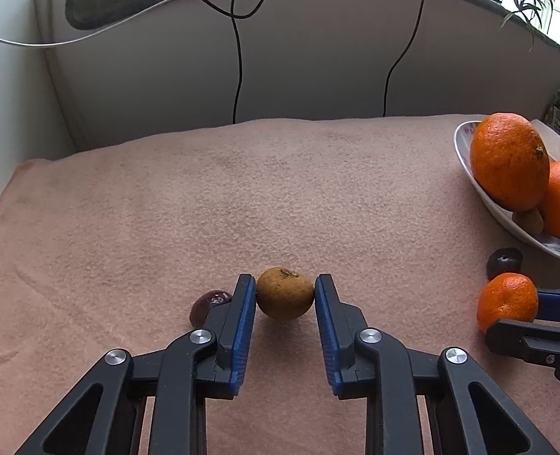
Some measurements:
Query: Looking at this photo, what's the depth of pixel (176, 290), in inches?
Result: 6 inches
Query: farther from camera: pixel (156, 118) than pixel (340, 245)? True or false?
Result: true
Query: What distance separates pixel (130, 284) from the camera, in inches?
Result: 6 inches
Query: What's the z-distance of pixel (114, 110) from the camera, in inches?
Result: 13 inches
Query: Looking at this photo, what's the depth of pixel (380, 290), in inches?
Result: 6 inches
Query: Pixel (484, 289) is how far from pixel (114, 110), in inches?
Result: 18 inches
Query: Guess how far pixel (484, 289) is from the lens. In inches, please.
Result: 5 inches
